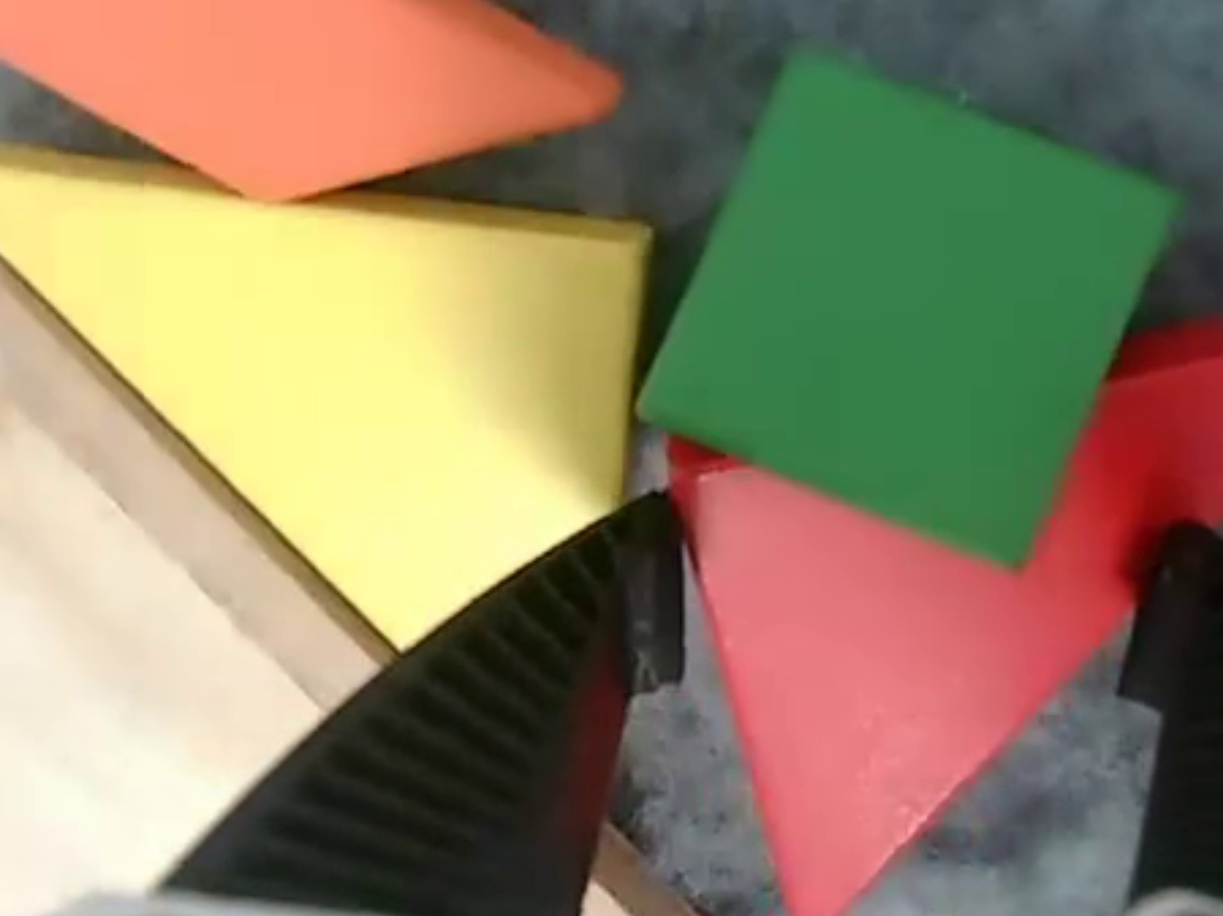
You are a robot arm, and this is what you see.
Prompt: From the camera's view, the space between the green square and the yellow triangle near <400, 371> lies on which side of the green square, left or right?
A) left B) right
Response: A) left

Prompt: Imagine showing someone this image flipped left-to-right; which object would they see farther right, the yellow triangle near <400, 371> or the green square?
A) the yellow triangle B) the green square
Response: A) the yellow triangle

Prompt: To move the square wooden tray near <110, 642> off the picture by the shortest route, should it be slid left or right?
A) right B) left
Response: B) left

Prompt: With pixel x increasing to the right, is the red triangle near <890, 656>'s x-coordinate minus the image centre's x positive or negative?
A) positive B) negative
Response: A) positive

